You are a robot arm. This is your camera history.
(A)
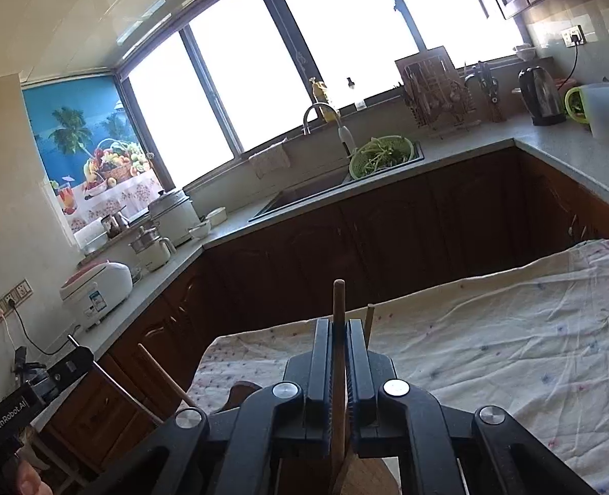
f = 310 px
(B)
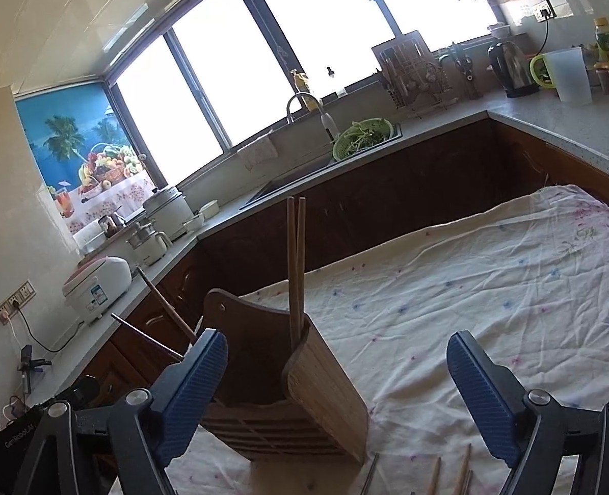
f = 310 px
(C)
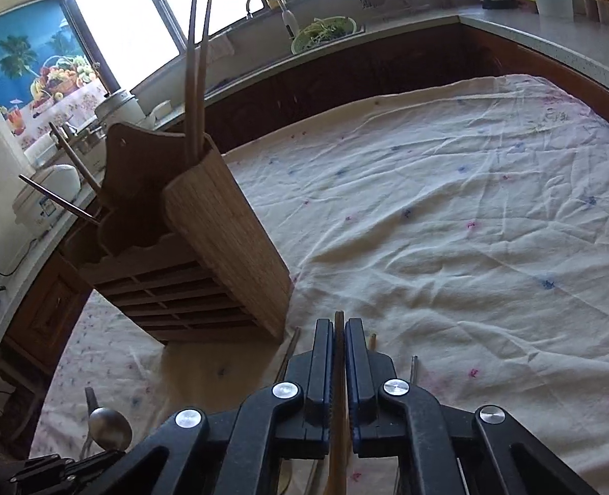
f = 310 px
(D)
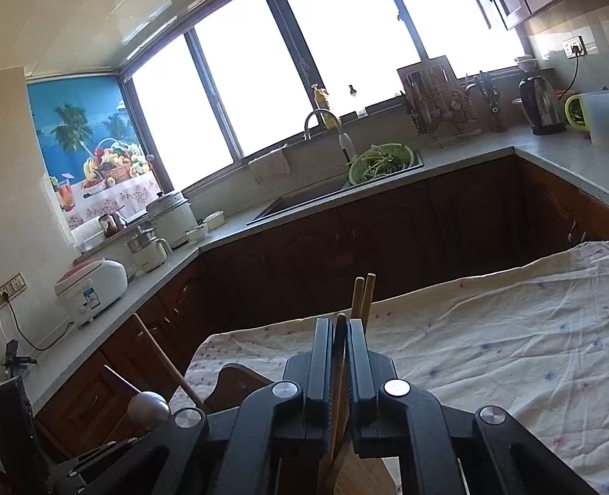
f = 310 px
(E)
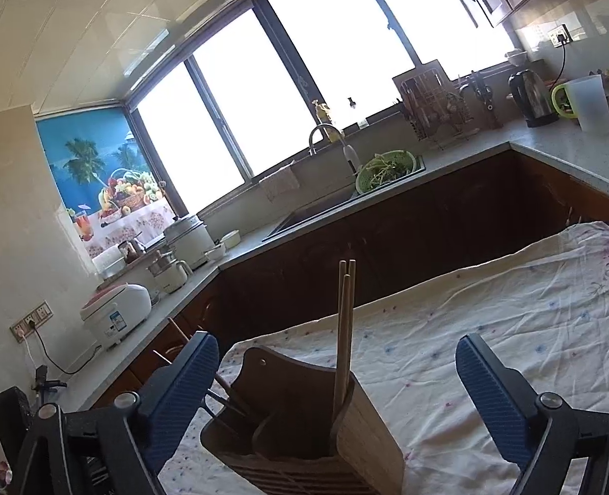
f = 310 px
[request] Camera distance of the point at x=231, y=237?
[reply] Around 180.5 cm.
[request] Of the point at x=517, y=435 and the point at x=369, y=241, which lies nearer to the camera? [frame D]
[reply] The point at x=517, y=435.
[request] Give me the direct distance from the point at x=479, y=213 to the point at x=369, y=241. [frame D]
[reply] Around 44.1 cm.
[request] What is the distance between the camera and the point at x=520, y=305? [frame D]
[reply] Around 34.4 cm.
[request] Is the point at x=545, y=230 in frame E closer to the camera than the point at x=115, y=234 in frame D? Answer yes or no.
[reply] Yes.
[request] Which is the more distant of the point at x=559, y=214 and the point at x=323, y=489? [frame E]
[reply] The point at x=559, y=214.
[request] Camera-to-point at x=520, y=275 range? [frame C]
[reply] Around 17.4 cm.
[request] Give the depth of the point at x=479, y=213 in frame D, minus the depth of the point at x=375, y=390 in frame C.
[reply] 94.3 cm.
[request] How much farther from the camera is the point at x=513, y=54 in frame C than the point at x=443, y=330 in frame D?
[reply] 12.5 cm.
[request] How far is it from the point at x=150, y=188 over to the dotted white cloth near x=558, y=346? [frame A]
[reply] Around 237.6 cm.
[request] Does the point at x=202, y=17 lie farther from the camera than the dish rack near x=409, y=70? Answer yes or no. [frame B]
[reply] Yes.
